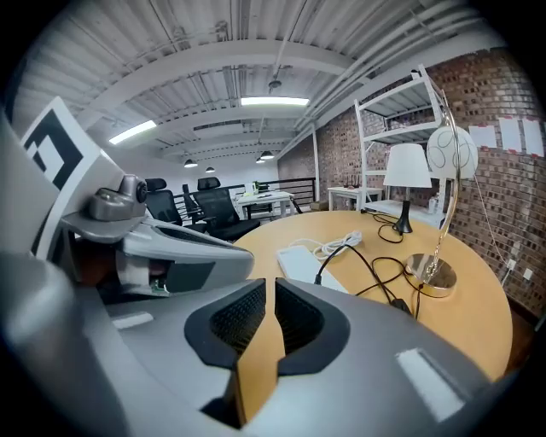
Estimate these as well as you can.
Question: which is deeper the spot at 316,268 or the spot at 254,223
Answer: The spot at 254,223.

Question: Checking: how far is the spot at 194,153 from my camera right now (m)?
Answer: 4.57 meters.

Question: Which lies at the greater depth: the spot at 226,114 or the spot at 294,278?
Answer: The spot at 226,114.

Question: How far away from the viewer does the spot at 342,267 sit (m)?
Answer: 0.30 meters.

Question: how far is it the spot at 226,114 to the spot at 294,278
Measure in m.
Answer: 3.69 meters.

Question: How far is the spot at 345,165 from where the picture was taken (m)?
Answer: 2.45 meters.

